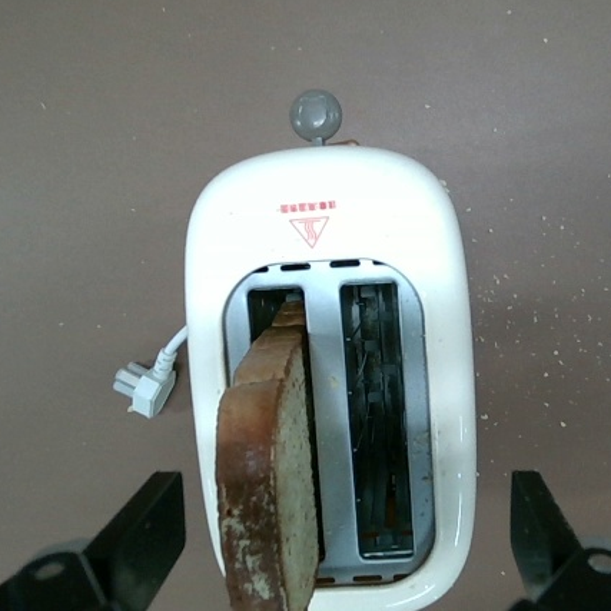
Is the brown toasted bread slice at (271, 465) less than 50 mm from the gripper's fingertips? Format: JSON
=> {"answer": true}
